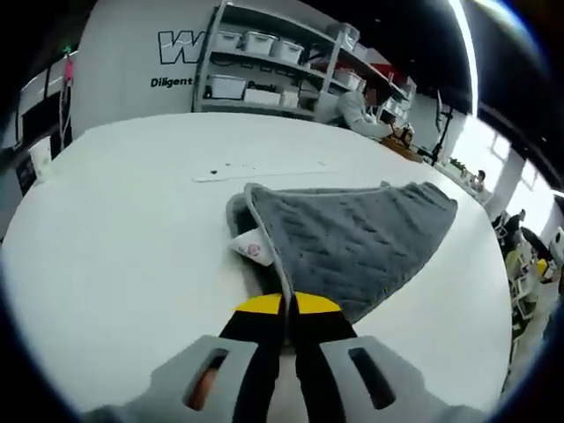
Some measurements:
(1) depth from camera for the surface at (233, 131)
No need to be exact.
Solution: Close to 47 centimetres.
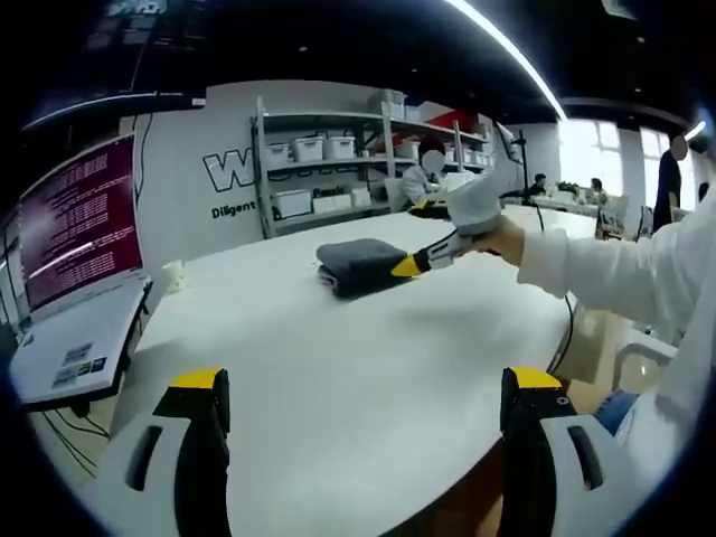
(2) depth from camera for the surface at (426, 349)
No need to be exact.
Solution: Close to 29 centimetres.
